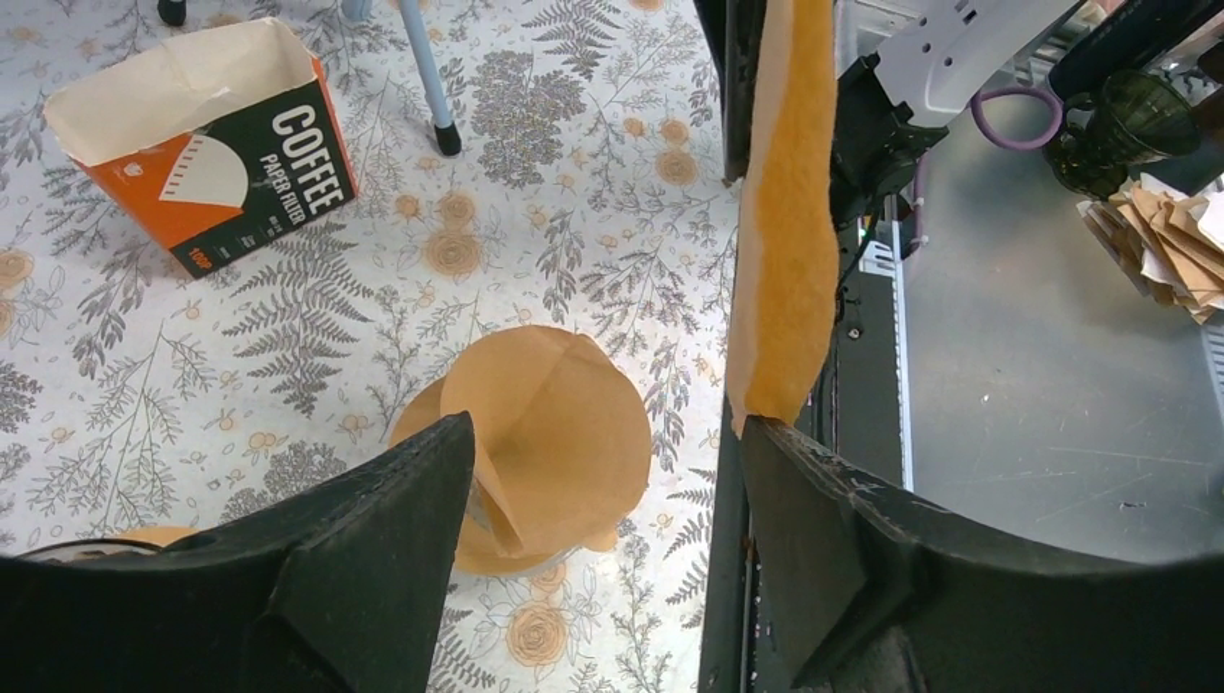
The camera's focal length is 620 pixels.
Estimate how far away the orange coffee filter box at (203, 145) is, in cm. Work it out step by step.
Physical size ≈ 13.7 cm
Edges: (108, 194), (325, 85)
Size in the image = √((325 − 108)² + (194 − 85)²) = 243 px
Depth = focal length × physical size / size in the image = 620 × 13.7 / 243 = 35.0 cm
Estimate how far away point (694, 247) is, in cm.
54.5
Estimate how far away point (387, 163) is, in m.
0.515
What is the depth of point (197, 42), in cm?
37.6
